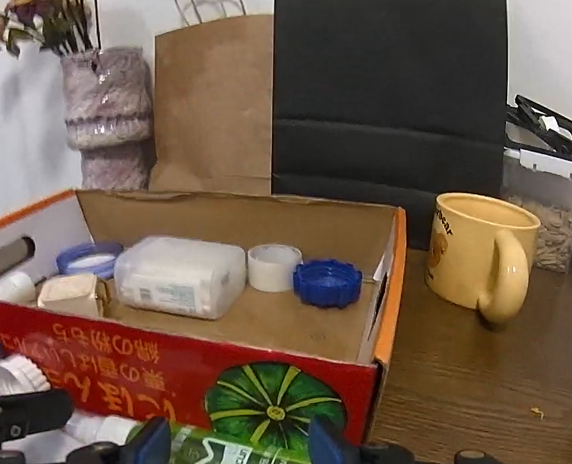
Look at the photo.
[INFO] estimated depth of the red cardboard box at (121, 363): 18 cm
[INFO] foreground pick, the spot at (467, 356) vs the yellow mug at (482, 257): the spot at (467, 356)
[INFO] the spot at (470, 352) vs the spot at (180, 50) farther: the spot at (180, 50)
[INFO] the spot at (431, 204) depth from viewpoint: 45 cm
